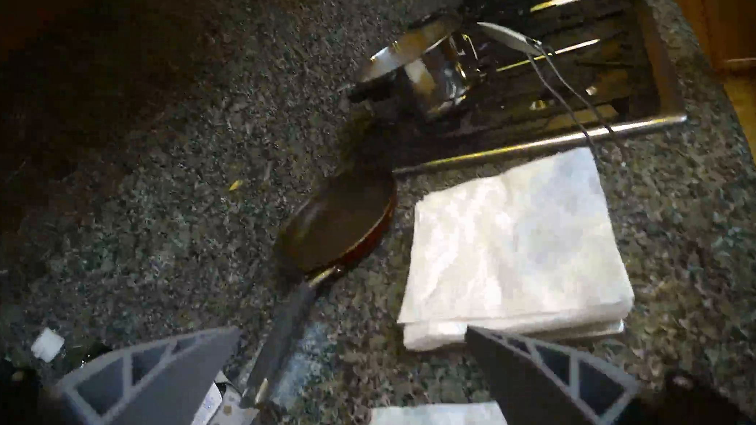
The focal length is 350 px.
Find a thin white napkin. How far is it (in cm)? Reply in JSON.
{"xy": [513, 250], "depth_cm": 27.5}
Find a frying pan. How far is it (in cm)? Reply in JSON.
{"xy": [339, 225], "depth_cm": 53.0}
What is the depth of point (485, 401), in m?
0.251
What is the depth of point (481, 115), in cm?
49.0
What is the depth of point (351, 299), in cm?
41.8
